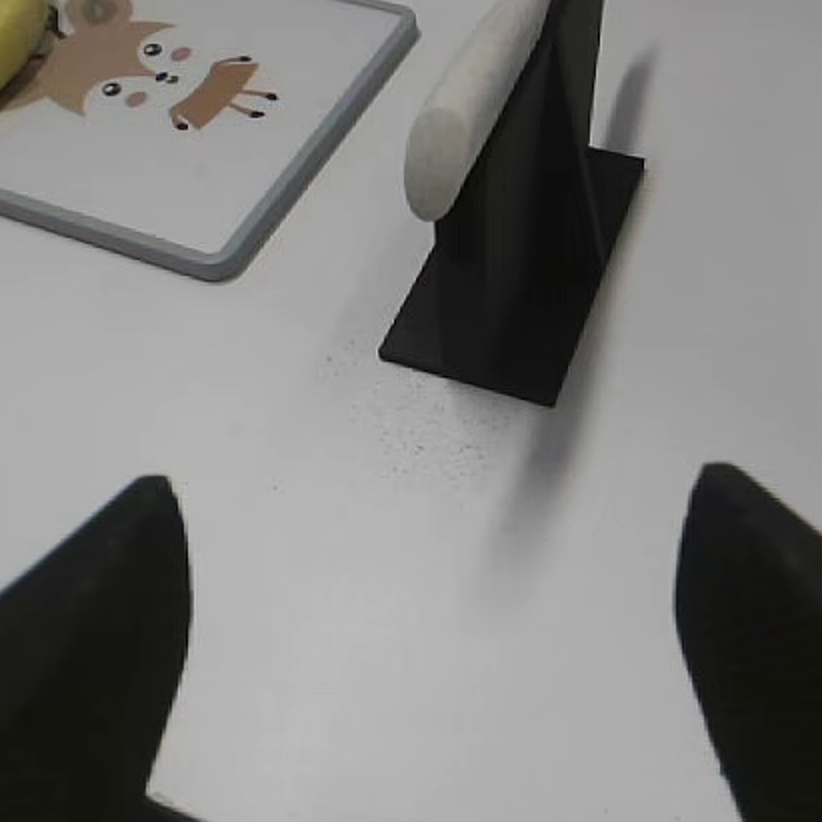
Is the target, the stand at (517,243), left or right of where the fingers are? Right, no doubt.
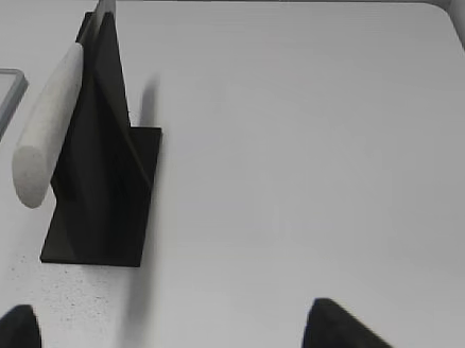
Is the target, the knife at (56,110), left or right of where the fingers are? Left, no doubt.
